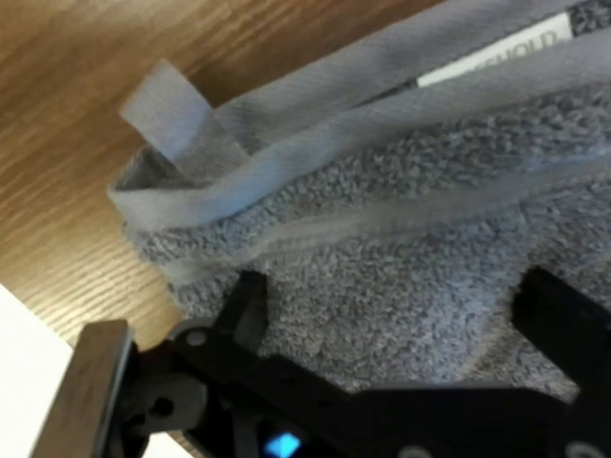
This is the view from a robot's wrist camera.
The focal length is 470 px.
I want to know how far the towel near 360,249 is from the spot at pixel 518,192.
Approximately 1.9 inches.
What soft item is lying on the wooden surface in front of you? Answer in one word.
Towel
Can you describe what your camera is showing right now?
A folded grey towel with a hanging loop and a white label lies on a brown wooden surface, with black gripper parts along the bottom of the view.
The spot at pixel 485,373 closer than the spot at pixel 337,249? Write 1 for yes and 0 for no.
0
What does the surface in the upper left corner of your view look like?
Brown wood grain
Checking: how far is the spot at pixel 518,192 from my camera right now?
Approximately 5.2 inches.
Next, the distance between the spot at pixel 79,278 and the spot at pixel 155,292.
Approximately 1.0 inches.
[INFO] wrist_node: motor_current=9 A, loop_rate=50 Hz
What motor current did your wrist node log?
The logged motor current was 9 A.
